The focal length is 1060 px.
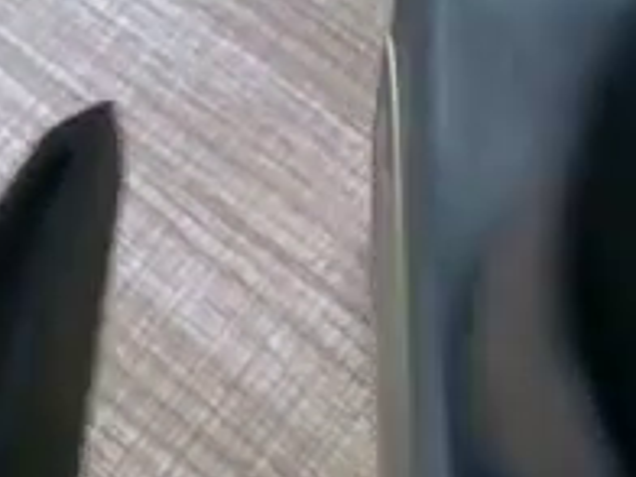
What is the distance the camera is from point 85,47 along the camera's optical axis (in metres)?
0.173

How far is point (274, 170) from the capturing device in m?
0.169

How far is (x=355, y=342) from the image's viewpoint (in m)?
0.165

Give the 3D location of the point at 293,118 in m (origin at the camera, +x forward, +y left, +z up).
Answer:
(0.170, 0.004, 0.020)

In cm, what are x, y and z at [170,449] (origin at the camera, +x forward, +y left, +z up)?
(16.4, 2.2, -3.2)

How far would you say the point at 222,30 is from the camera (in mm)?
172

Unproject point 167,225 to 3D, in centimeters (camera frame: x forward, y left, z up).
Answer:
(16.9, 2.4, 0.2)

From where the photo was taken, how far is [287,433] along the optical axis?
6.45 inches

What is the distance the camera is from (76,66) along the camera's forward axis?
6.79 inches

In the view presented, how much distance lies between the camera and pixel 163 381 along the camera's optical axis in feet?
0.544

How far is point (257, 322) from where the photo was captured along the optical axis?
0.166 metres

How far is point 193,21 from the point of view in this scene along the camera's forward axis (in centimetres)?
17.3
